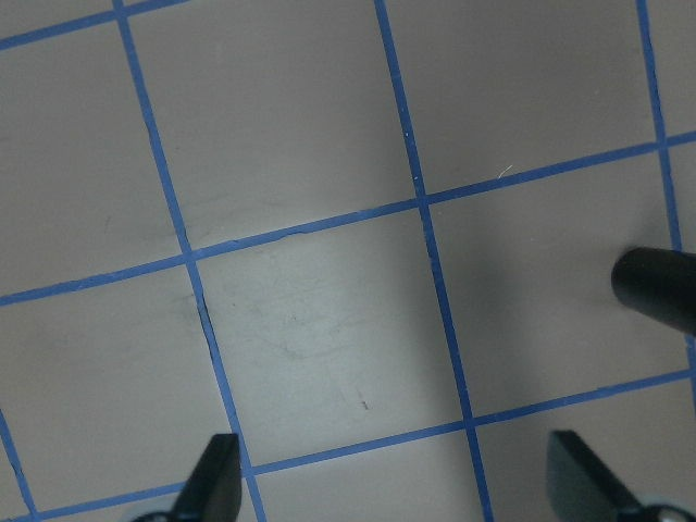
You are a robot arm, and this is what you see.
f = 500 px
**Question:** distance camera pixel (389, 207)
(A) 50.1 cm
(B) 25.5 cm
**Answer:** (A)

**Question:** How far is pixel (358, 485) from where the picture was taken?
(A) 54.1 cm
(B) 85.5 cm
**Answer:** (A)

**Question:** Depth of pixel (3, 483) from the viewer?
(A) 116.4 cm
(B) 53.9 cm
**Answer:** (B)

**Question:** Estimate the distance from the camera to pixel (390, 211).
(A) 26.0 cm
(B) 96.8 cm
(C) 13.5 cm
(D) 50.2 cm
**Answer:** (D)

**Question:** How far is pixel (653, 64) from where the picture was taken?
(A) 138.3 cm
(B) 81.7 cm
(C) 48.3 cm
**Answer:** (C)

